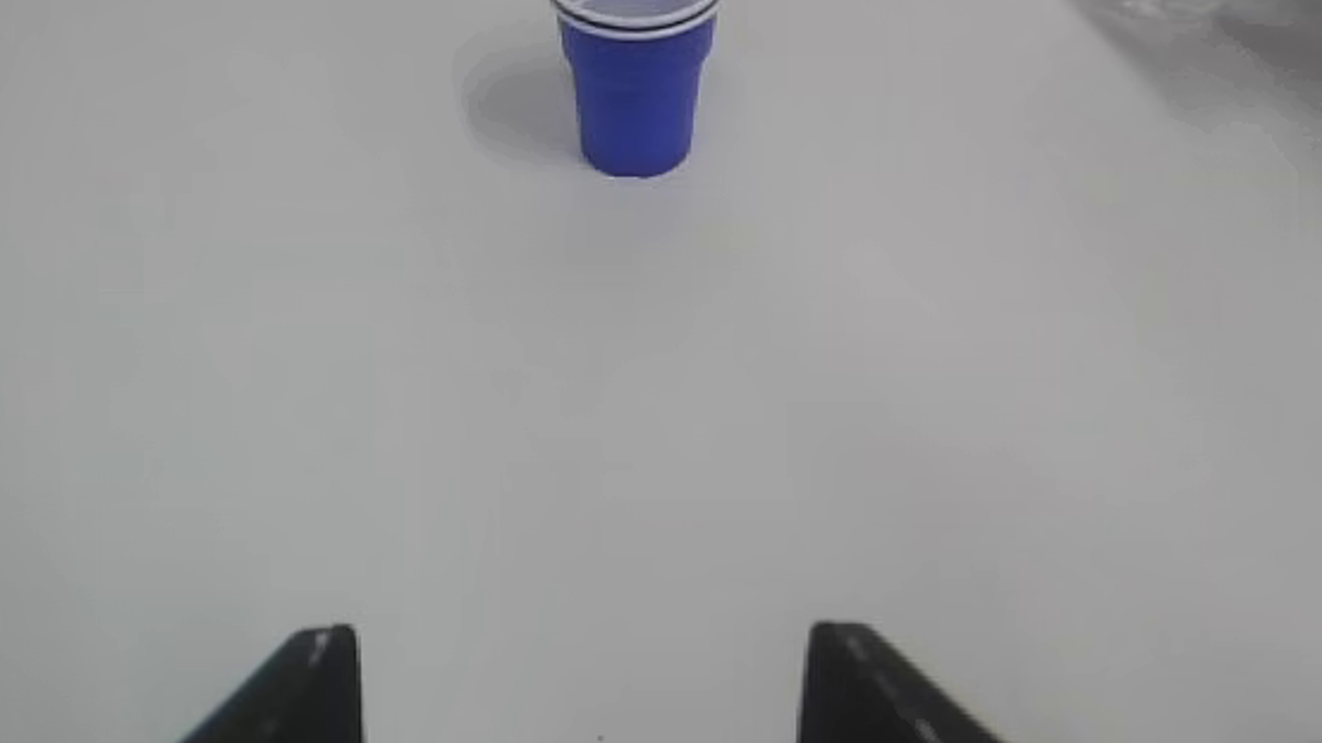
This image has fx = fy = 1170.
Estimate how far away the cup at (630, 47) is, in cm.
46.5
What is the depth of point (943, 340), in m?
0.451
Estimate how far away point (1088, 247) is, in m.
0.478
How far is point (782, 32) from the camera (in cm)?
57.9
